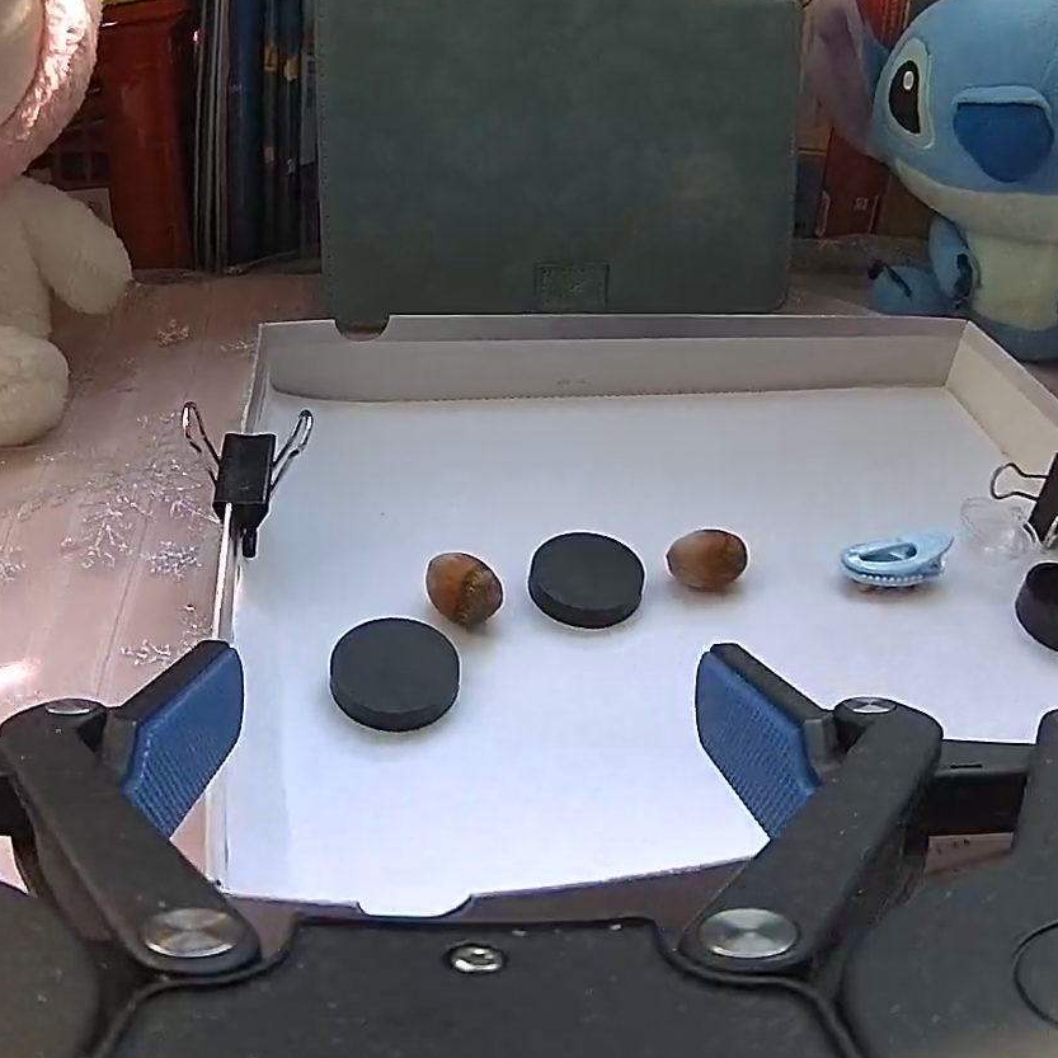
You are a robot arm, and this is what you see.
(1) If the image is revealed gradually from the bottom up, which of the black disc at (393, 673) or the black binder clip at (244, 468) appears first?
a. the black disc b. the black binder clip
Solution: a
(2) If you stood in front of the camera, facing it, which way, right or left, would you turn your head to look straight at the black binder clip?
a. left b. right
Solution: b
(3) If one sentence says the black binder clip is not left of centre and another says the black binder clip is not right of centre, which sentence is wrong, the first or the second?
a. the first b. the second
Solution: a
